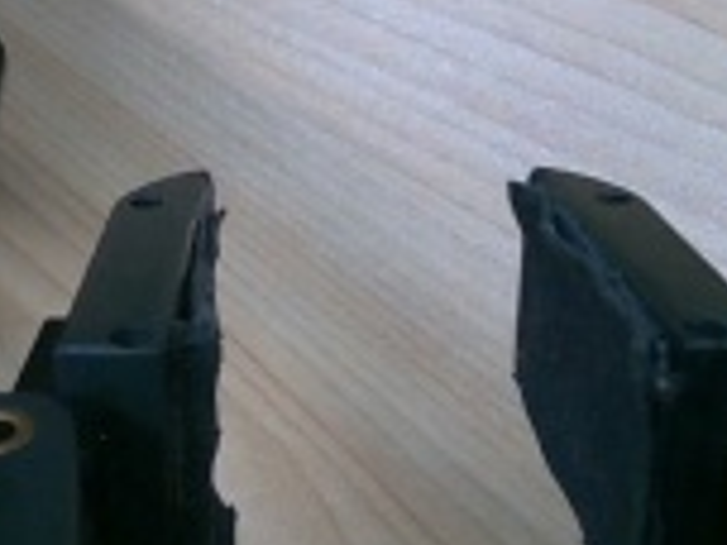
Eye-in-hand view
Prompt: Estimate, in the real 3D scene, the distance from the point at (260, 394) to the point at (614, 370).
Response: That's roughly 8.1 cm.

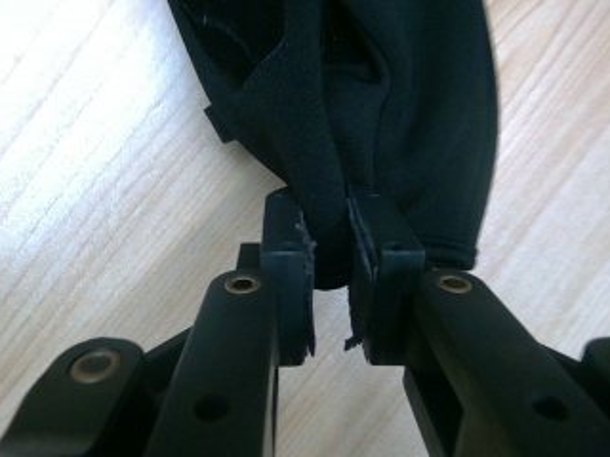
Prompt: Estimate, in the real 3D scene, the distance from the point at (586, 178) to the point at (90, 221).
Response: That's roughly 15.3 cm.

